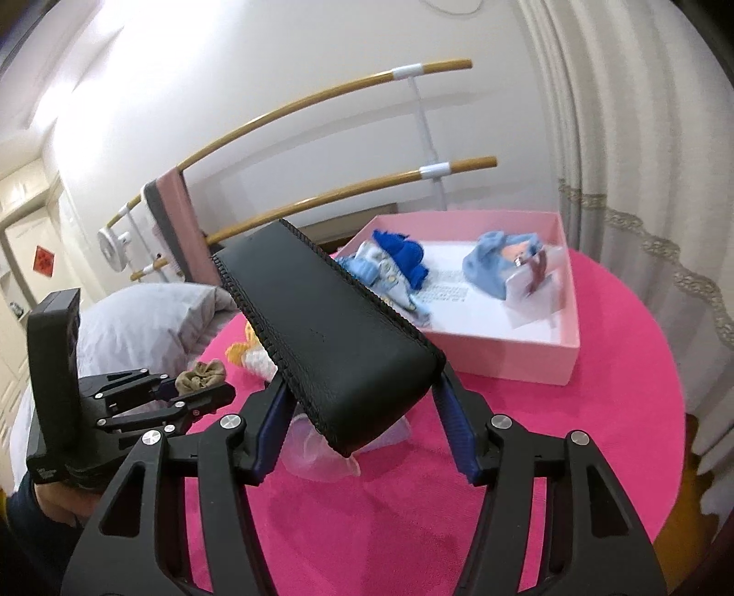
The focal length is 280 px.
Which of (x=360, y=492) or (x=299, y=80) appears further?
(x=299, y=80)

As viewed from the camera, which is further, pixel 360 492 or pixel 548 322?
pixel 548 322

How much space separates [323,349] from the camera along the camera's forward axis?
0.100m

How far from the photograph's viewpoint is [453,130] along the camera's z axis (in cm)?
123.1

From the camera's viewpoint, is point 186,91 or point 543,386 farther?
point 186,91

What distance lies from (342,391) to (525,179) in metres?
1.689

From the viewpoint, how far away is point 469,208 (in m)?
1.484

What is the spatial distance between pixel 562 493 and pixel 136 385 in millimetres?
258

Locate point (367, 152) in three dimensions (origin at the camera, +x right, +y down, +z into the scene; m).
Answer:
(0.017, -0.743, 1.337)

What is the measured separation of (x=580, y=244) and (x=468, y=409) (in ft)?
4.831

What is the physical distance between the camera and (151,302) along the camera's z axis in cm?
61.4

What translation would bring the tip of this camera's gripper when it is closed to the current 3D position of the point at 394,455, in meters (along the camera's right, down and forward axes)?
(0.021, 0.077, 0.049)

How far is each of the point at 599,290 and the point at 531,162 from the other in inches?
56.84

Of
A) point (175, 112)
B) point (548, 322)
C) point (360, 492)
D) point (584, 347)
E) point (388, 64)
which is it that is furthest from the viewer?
point (175, 112)

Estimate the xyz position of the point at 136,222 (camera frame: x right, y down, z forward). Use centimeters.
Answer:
(-156.7, -50.4, 142.3)

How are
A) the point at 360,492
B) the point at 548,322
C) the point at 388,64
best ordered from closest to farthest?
1. the point at 360,492
2. the point at 548,322
3. the point at 388,64

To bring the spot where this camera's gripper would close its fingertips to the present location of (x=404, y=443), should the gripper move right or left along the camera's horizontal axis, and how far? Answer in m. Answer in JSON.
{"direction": "right", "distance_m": 0.028}

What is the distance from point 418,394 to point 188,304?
74.4 cm

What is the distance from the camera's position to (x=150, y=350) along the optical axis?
0.506 meters

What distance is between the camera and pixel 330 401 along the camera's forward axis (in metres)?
0.087

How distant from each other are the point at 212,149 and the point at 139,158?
91.8 centimetres

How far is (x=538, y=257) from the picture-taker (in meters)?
0.224

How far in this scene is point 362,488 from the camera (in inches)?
6.41

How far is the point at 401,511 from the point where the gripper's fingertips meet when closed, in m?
0.106

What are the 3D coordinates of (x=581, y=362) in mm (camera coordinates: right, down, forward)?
(179, 55, 178)

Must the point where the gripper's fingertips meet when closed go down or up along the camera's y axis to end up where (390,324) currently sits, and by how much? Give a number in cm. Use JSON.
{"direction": "up", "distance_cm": 2.6}

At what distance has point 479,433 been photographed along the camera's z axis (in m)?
0.070
